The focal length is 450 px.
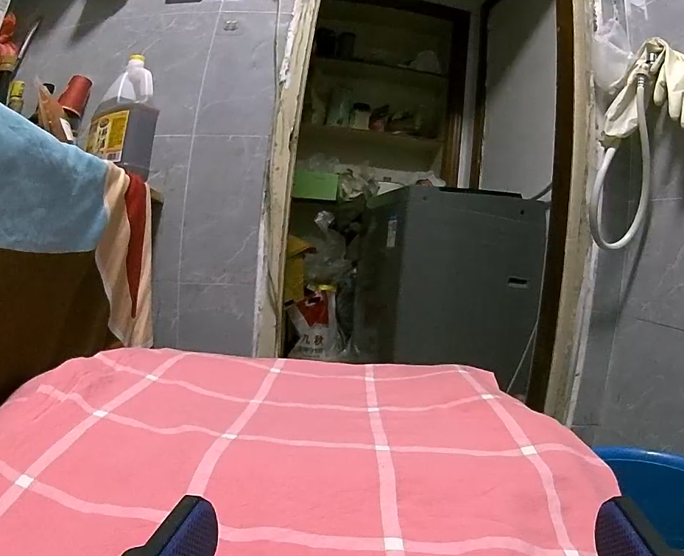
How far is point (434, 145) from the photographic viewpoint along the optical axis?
2211 mm

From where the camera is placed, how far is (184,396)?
0.370 m

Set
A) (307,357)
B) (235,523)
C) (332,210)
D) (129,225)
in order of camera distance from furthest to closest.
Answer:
1. (332,210)
2. (307,357)
3. (129,225)
4. (235,523)

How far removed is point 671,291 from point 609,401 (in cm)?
33.9

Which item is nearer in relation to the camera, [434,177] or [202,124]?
[202,124]

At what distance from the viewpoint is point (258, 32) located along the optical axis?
858 millimetres

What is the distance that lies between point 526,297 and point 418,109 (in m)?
1.272

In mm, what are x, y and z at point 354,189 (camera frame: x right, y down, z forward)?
(51, -415, 2091)

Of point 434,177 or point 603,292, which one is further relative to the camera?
point 434,177

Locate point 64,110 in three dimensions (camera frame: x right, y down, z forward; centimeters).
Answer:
(-56.3, -36.6, 74.7)

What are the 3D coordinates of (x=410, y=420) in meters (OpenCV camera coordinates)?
(0.056, 0.116, 0.354)

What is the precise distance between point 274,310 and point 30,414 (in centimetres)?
65.7

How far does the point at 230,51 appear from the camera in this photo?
2.797 feet

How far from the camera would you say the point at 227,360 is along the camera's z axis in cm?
49.9

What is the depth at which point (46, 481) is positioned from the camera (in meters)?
0.199

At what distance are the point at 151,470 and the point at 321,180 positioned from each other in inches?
74.05

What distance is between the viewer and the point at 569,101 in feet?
3.395

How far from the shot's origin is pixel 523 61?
5.384 ft

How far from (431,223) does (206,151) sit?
2.279 ft

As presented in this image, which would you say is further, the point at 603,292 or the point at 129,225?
the point at 603,292

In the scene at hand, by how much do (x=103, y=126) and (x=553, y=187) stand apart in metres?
1.051

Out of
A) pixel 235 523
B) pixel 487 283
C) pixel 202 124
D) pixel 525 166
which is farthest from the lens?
pixel 525 166

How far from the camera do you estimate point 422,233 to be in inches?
50.97
